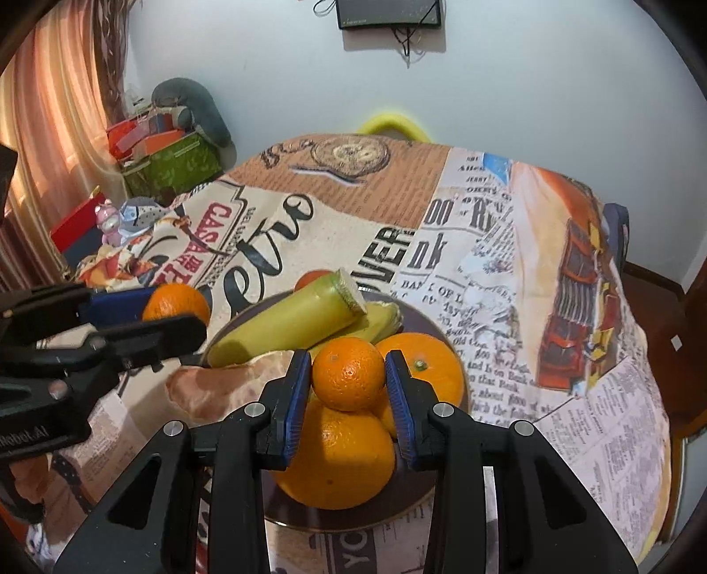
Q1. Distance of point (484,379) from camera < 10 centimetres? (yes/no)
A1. no

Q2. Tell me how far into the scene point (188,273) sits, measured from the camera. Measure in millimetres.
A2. 297

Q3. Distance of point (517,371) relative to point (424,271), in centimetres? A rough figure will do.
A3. 13

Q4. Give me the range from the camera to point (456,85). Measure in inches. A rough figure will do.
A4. 31

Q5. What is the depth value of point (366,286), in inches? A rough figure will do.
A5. 10

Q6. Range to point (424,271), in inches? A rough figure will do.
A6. 10

